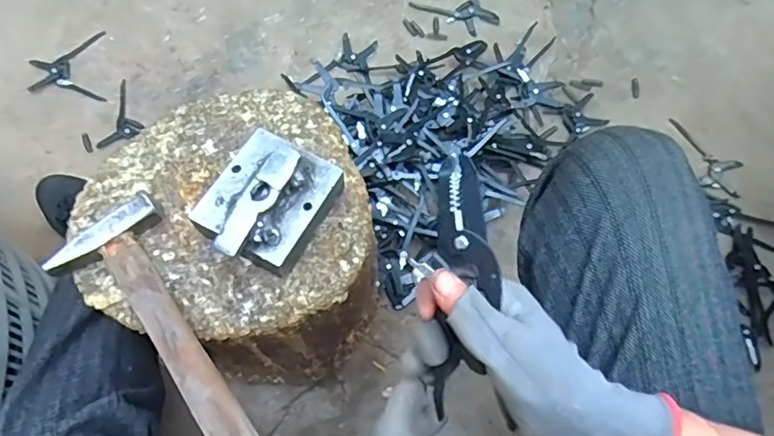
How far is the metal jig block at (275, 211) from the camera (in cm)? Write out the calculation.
Opposite edges: (299, 148), (229, 256)
Actual size across the view ≈ 10.0 cm
Size in pixels = sqrt((299 - 229)^2 + (256 - 148)^2) = 129 px
Focal length ≈ 540 px
Distance = focal length * actual size / size in pixels = 540 * 10.0 / 129 = 41.9 cm
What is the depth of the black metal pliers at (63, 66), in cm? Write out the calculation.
Opposite edges: (27, 89), (105, 31)
Actual size across the view ≈ 16.0 cm
Size in pixels = sqrt((105 - 27)^2 + (89 - 31)^2) = 97 px
Distance = focal length * actual size / size in pixels = 540 * 16.0 / 97 = 89.1 cm
